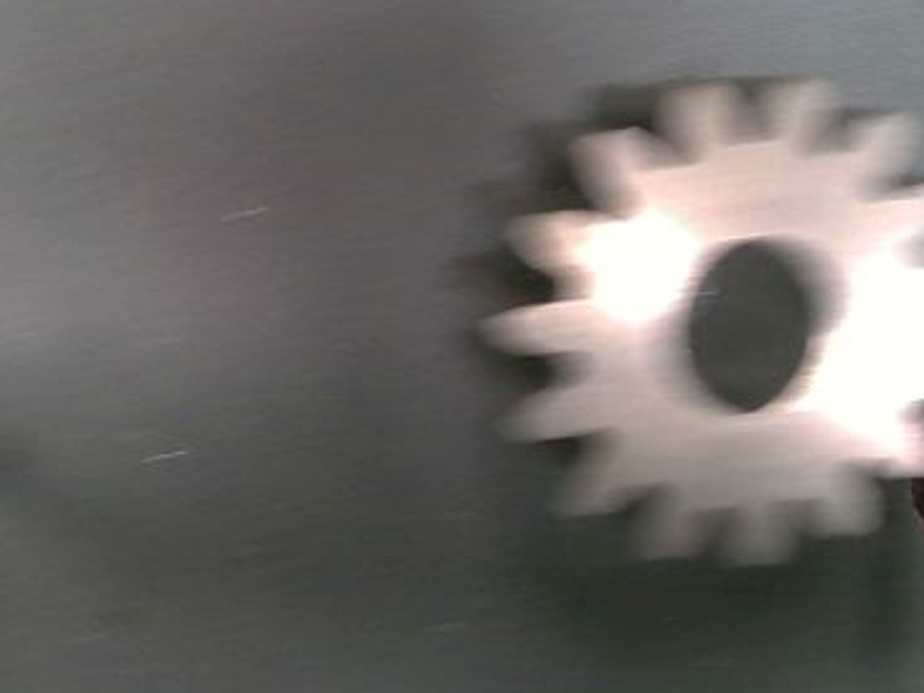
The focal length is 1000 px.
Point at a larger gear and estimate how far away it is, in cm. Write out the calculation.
Position in the image: (798, 184)
Edges: (745, 97), (745, 559)
Apparent span = 559 - 97 = 462 px
Real span ≈ 4.0 cm
Depth = focal length · real span / apparent span = 1000 · 4.0 / 462 = 8.7 cm
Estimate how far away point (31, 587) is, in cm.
10.7
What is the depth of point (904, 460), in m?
0.09
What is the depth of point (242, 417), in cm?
10.6
